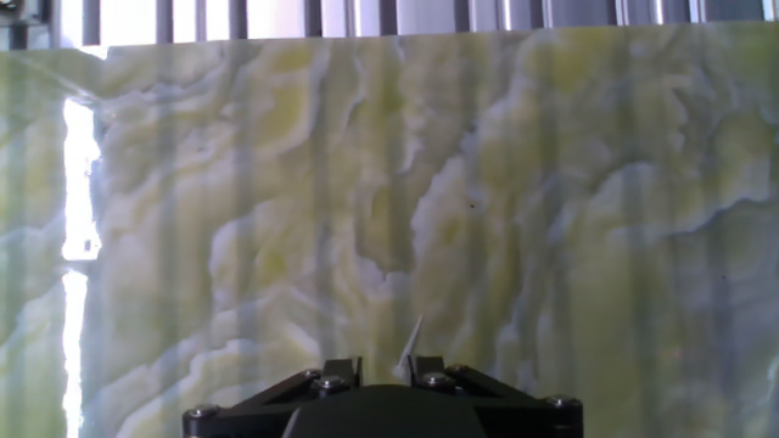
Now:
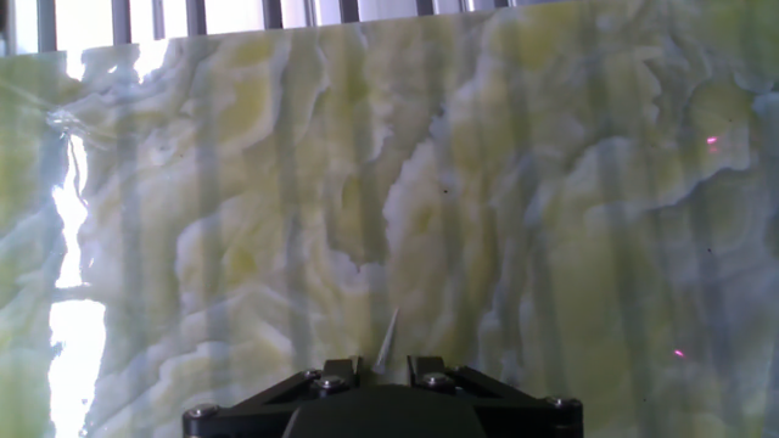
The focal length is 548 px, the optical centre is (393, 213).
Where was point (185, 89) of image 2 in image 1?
[225, 92]
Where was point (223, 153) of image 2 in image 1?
[259, 157]
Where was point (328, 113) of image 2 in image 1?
[362, 124]
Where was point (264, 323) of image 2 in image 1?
[292, 323]
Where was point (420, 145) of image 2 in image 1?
[450, 160]
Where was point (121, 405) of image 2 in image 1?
[151, 396]
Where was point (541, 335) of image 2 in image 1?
[557, 349]
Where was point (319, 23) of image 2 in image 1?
[358, 33]
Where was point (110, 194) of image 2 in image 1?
[148, 190]
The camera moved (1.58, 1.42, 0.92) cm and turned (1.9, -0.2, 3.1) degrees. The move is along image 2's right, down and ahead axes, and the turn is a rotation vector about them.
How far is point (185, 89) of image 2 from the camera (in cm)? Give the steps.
Match in image 1: (225, 92)
Lens distortion: small
Without the rotation = (225, 92) rotated by (-1.9, 0.2, -3.1) degrees = (222, 120)
Disparity in x = 222 - 185 = 37 px
Pixels from centre = 222 - 393 = -171 px
Depth = (focal length · move right - pixels from centre · move ahead) / disparity = (548 · 1.58 - (-171) · 0.92) / 37 = (865.84 - (-157.32)) / 37 = 1023.16 / 37 = 27.7 cm
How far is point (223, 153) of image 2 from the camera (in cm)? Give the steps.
Match in image 1: (259, 157)
Lens distortion: small
Without the rotation = (259, 157) rotated by (-1.9, 0.2, -3.1) degrees = (259, 183)
Disparity in x = 259 - 223 = 36 px
Pixels from centre = 259 - 393 = -134 px
Depth = (focal length · move right - pixels from centre · move ahead) / disparity = (548 · 1.58 - (-134) · 0.92) / 36 = (865.84 - (-123.28)) / 36 = 989.12 / 36 = 27.5 cm
